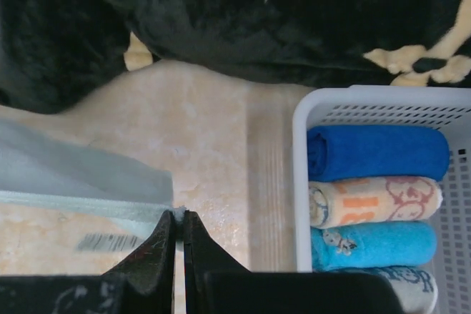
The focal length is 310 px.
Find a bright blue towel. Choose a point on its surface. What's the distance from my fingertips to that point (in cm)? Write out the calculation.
Where the fingertips would meet: pixel (183, 216), depth ≈ 14.9 cm
Bright blue towel: pixel (390, 243), depth ≈ 33.3 cm
Ahead = object depth - fingertip depth = 33.3 - 14.9 = 18.4 cm
Right of the fingertips ≈ 22.0 cm
Down from the fingertips ≈ 5.5 cm
Distance = √(ahead² + right² + down²) = √(18.4² + 22.0² + 5.5²) = 29.2 cm
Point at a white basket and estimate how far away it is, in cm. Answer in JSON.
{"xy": [453, 110], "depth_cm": 33.3}
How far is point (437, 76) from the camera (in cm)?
32.2
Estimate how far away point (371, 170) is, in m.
0.336
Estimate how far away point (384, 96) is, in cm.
31.4
